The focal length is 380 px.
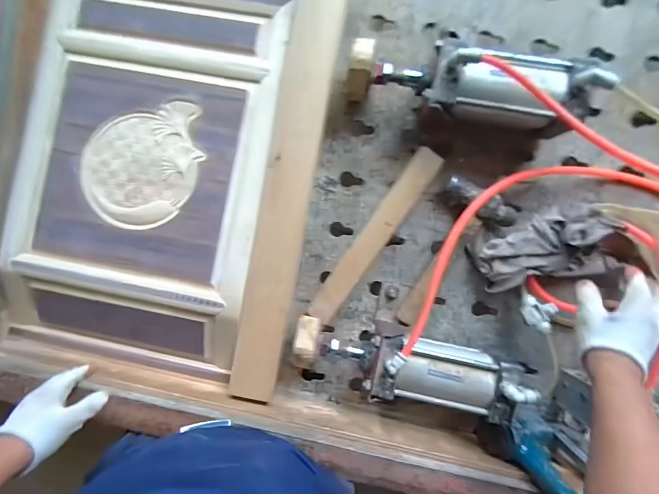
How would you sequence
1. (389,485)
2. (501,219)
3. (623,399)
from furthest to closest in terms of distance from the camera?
1. (501,219)
2. (389,485)
3. (623,399)

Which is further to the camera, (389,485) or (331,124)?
(331,124)

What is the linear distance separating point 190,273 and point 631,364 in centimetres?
57.8

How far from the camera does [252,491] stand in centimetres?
29.1

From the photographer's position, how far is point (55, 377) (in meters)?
0.470

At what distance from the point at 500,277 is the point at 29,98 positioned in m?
0.812

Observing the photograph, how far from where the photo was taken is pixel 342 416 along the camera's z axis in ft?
2.074

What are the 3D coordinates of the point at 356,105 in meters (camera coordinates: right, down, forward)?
(0.042, -0.237, 0.645)

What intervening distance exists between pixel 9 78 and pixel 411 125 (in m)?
0.646

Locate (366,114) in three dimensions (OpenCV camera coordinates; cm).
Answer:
(5.9, -22.3, 65.0)

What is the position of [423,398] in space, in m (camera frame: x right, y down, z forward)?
(0.138, 0.227, 0.575)

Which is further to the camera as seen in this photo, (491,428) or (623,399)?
(491,428)

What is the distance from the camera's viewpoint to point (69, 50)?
23.26 inches

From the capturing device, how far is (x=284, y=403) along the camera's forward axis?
2.060 feet

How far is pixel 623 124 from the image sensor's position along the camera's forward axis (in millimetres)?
643

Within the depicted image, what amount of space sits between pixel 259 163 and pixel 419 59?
0.319 m

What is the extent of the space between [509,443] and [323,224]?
0.444 metres

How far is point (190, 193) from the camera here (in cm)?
59.5

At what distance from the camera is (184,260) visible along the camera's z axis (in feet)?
1.928

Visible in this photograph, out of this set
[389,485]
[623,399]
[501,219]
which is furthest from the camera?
[501,219]

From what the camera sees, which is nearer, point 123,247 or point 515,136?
point 123,247

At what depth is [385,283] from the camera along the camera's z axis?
666mm

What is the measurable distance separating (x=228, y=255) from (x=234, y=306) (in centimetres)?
8.2
